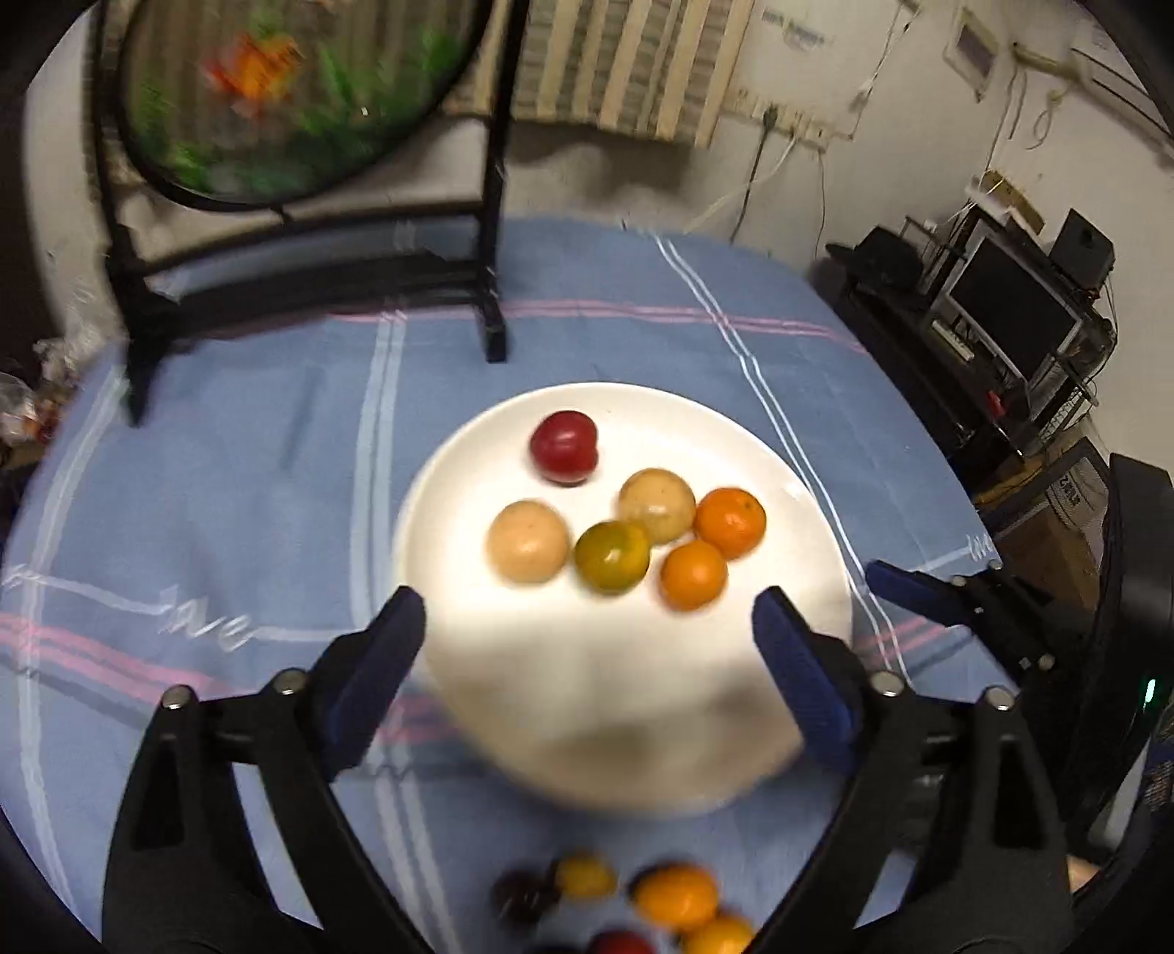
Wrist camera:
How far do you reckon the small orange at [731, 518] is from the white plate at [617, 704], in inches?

4.7 inches

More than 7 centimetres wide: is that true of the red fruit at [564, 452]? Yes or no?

No

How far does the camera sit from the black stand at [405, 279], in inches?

13.1 inches

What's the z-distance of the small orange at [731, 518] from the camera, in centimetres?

24.3 centimetres

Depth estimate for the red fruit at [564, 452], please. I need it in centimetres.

25.0 centimetres

